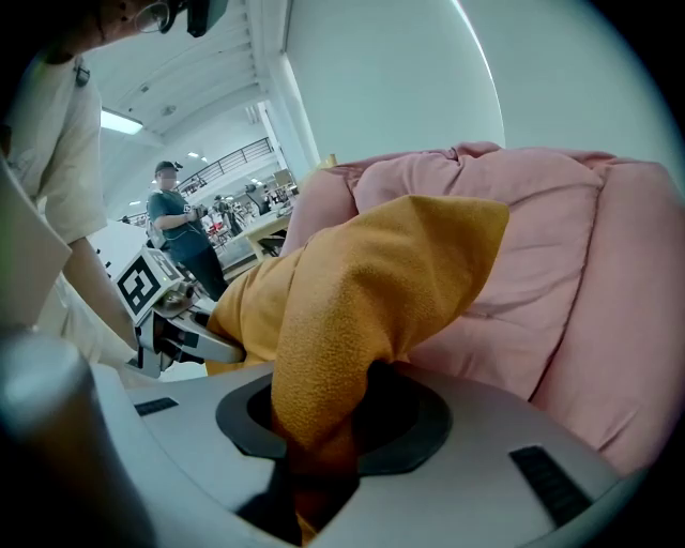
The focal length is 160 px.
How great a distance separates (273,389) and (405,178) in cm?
27.3

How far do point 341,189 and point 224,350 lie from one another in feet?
1.072

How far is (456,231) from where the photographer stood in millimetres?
91

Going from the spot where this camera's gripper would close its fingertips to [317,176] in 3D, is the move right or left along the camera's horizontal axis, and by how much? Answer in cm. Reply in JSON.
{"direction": "left", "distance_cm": 4.8}

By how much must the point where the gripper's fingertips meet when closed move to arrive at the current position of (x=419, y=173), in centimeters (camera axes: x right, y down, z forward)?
(11.5, -19.5, 8.5)

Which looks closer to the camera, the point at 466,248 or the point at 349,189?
the point at 466,248

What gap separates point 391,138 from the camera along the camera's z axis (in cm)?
66.4

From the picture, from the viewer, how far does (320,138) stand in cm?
132.2

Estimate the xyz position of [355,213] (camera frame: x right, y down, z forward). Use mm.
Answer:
(29, -122, 306)

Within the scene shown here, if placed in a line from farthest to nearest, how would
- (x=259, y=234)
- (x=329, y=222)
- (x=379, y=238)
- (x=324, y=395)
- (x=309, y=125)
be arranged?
(x=309, y=125)
(x=259, y=234)
(x=329, y=222)
(x=379, y=238)
(x=324, y=395)

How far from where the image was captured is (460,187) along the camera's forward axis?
15.5 centimetres

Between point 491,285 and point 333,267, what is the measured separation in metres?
0.207

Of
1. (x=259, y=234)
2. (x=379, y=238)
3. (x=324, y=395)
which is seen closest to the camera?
(x=324, y=395)

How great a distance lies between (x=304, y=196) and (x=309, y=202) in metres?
0.027

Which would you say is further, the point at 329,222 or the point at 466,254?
the point at 329,222

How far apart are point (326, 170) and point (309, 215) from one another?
127 millimetres

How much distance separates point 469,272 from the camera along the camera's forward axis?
0.312 feet

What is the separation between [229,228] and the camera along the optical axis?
337.0cm

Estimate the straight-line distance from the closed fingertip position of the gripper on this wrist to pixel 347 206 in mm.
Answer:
275

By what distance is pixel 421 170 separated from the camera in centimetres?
18.9

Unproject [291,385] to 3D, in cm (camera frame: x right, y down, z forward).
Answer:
(-2.2, 4.9, 6.2)

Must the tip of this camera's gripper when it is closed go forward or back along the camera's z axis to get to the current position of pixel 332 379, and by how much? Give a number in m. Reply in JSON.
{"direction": "back", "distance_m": 0.043}

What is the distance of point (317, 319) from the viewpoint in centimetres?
7.3

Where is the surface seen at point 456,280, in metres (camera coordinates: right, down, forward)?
(0.077, 0.004, 0.095)

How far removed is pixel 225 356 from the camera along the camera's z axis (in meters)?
0.132

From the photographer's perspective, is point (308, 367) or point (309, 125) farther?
point (309, 125)
